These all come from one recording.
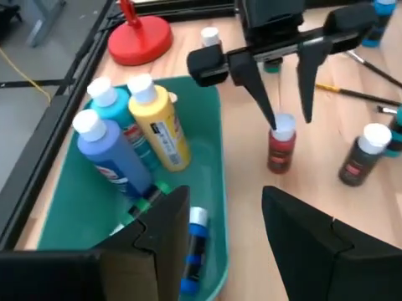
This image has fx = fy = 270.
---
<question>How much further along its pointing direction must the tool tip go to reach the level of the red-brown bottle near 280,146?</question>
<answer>Around 22.0 centimeters forward.</answer>
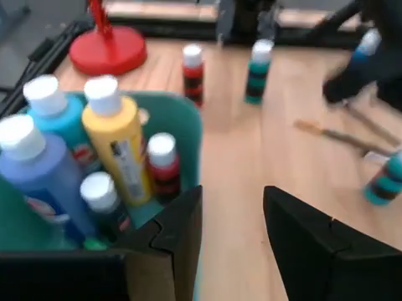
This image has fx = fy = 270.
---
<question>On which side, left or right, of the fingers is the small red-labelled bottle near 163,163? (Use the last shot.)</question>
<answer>Hmm, left.</answer>
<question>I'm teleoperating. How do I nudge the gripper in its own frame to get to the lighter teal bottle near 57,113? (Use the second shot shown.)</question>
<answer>14.1 centimeters to the left, 0.9 centimeters up and 13.2 centimeters forward to get there.</answer>
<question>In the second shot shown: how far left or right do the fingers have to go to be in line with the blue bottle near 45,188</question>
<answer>13.8 centimeters to the left, roughly.</answer>
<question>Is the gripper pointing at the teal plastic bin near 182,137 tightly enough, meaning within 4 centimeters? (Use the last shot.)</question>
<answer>No</answer>
